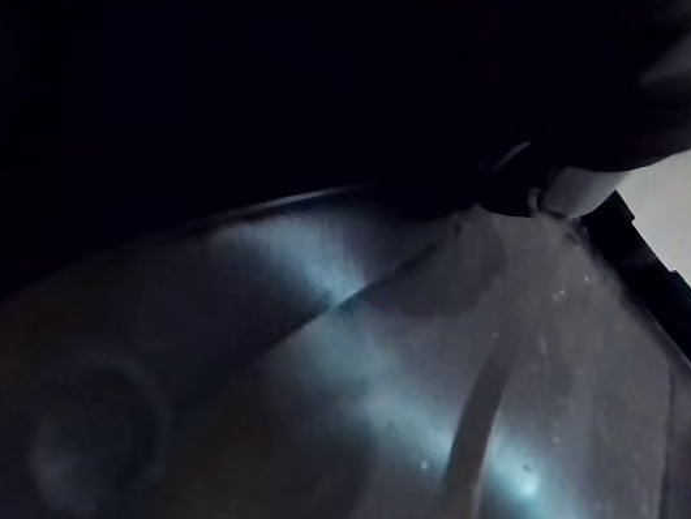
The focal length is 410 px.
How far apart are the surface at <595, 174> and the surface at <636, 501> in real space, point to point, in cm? 9.3 centimeters
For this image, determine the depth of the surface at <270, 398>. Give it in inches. 2.4 inches
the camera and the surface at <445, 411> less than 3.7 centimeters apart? no
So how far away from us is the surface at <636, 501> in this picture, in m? 0.104 meters
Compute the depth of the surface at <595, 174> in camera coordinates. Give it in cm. 6.7 centimeters
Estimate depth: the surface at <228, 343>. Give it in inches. 2.5 inches
